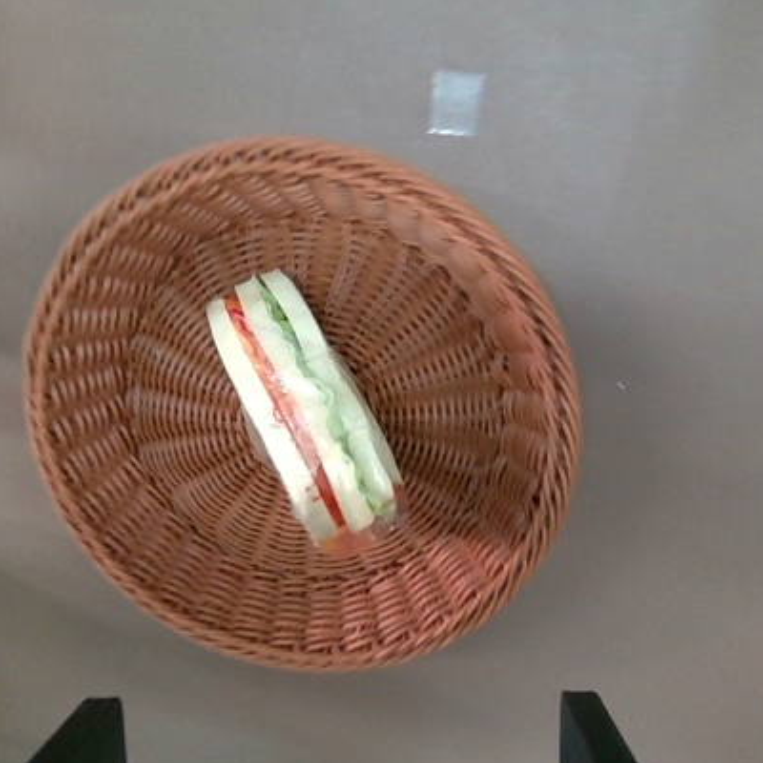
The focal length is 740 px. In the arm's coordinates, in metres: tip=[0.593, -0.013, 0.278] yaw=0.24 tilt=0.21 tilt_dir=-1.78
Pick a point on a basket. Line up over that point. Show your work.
Basket: pixel (445, 327)
Spot straight below the gripper: (412, 360)
Offset right in the picture ≈ 0.018 m
Offset up in the picture ≈ 0.018 m
Picture right, in the arm's axes = (cos(yaw), sin(yaw)) = (cos(0.24), sin(0.24)) = (0.971, 0.238)
Picture up, in the arm's axes = (-sin(yaw), cos(yaw)) = (-0.238, 0.971)
Move = offset right * picture right + offset up * picture up = 0.018 * (0.971, 0.238) + 0.018 * (-0.238, 0.971) = (0.013, 0.022) m
New position = tip + move = (0.593, -0.013) + (0.013, 0.022) = (0.606, 0.009) m
Length of the move = sqrt(0.013^2 + 0.022^2) = 0.026 m
Lined up before moving (within 0.02 m)? 0.026 >= 0.02, so no
